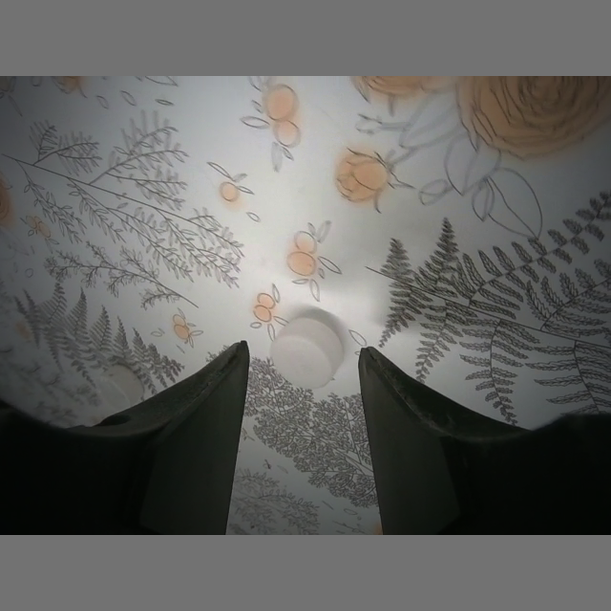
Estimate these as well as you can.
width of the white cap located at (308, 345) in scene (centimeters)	3.2
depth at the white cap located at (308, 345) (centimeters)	17.1
